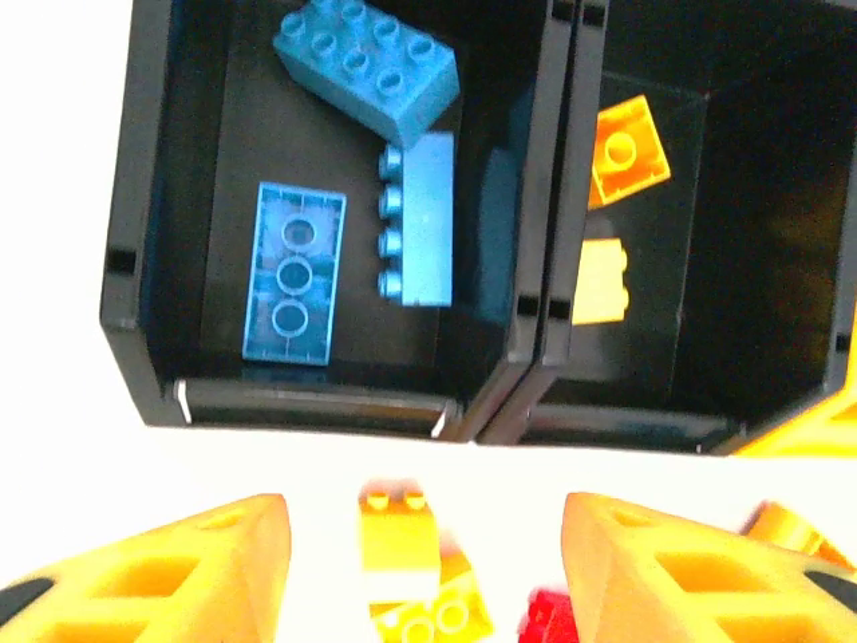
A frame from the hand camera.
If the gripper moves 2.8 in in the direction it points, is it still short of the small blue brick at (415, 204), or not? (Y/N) Y
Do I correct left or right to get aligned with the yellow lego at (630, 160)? right
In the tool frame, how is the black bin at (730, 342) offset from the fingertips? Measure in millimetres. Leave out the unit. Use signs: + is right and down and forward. (+135, +35, +133)
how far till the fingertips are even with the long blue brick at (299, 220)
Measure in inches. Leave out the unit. 5.0
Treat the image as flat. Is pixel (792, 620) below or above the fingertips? below
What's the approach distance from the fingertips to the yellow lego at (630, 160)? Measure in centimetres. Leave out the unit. 14.2
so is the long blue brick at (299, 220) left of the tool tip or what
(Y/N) Y
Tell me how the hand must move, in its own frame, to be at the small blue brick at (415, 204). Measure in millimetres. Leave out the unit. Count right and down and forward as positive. (-2, -26, +128)
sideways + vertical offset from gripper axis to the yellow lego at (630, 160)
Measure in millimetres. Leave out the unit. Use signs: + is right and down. (+81, -40)
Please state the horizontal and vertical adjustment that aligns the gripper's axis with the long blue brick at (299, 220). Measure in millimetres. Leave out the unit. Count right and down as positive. (-46, -20)
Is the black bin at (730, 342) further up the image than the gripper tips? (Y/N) Y
